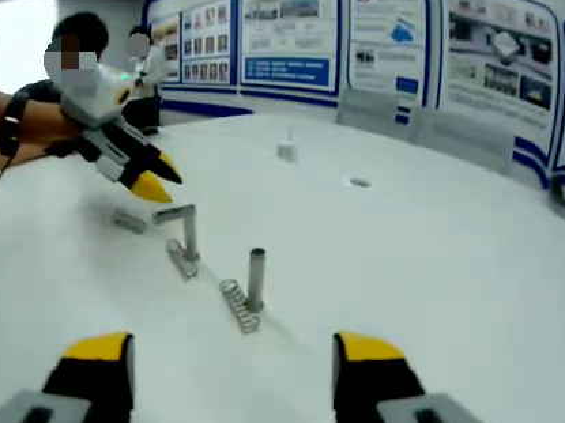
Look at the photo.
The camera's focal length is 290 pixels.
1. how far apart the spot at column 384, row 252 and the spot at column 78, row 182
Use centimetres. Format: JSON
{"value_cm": 50.9}
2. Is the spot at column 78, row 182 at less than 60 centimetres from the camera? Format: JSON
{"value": true}
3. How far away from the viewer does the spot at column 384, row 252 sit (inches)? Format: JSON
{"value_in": 12.7}
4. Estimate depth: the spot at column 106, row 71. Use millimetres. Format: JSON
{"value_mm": 239}
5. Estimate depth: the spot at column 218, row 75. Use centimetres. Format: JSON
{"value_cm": 302.0}
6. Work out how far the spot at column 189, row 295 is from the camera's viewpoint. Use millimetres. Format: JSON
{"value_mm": 231}
